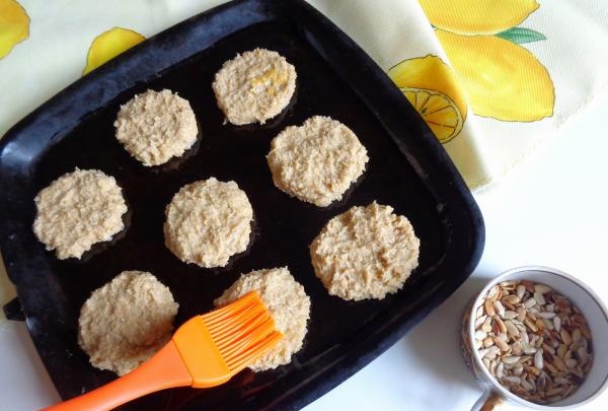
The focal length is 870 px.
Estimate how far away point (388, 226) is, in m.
0.549
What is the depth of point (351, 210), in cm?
55.7
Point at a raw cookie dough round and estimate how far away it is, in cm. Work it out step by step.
Position in the image: (365, 253)
Opposite edges: (314, 269), (416, 237)
Size in pixels = sqrt((416 - 314)^2 + (269 - 237)^2) = 107 px
Real size: about 6.7 cm
Distance = focal length * real size / size in pixels = 870 * 6.7 / 107 = 54.5 cm
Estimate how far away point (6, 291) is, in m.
0.558
